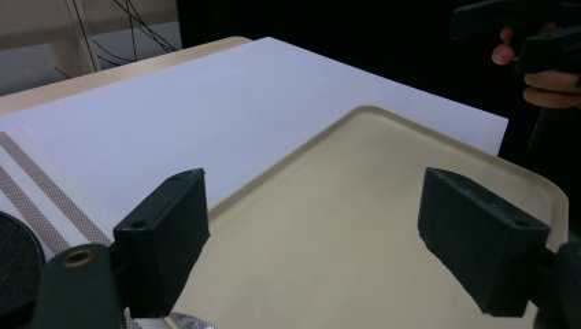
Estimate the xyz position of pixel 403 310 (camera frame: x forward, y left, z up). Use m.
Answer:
(0.227, -0.087, -0.112)

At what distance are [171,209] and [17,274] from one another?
0.21m

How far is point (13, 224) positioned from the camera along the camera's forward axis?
226mm

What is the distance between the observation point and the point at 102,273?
57 millimetres

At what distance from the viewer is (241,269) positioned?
0.24 meters

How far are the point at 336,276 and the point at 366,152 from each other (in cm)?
18.1

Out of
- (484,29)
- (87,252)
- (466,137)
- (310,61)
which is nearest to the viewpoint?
(87,252)

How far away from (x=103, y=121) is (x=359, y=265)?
356 millimetres

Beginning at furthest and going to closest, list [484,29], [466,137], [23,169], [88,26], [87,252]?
[88,26] → [466,137] → [23,169] → [484,29] → [87,252]

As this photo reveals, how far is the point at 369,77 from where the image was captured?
1.809 ft

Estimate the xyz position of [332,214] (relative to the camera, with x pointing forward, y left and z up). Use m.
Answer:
(0.294, -0.041, -0.049)

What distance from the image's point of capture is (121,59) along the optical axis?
1683 mm

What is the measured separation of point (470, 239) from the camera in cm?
7.6

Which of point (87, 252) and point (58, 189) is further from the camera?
point (58, 189)

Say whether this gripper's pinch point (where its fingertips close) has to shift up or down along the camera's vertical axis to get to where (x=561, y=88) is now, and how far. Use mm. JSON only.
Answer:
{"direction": "up", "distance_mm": 75}

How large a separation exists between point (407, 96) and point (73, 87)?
535 millimetres

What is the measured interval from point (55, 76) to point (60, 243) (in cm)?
137.5

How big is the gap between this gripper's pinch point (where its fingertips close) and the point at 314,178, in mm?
218

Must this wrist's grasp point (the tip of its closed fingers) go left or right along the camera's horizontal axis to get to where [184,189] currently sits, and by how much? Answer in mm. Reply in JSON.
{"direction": "left", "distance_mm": 39}

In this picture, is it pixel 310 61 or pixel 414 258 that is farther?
pixel 310 61

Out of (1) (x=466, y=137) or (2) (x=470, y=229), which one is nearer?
(2) (x=470, y=229)

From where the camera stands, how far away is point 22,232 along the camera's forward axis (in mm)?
222

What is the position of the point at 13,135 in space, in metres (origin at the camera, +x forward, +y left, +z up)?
(0.340, 0.320, 0.034)

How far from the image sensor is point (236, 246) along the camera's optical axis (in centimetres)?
25.4

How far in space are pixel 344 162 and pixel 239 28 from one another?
1.16 meters

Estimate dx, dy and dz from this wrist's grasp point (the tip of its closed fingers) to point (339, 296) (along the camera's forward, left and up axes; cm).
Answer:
(11.6, -2.8, -9.5)

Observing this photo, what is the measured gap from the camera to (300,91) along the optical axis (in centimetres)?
49.6
